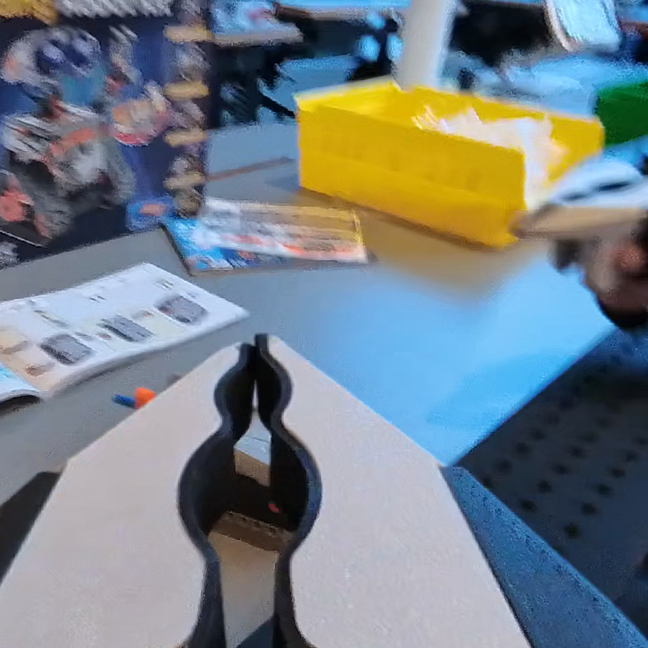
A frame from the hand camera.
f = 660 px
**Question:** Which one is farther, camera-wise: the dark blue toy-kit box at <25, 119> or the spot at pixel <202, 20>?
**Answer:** The spot at pixel <202, 20>.

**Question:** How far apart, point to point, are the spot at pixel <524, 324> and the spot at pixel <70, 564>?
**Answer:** About 528 millimeters.

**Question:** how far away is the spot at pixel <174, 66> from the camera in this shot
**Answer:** About 619 millimeters.

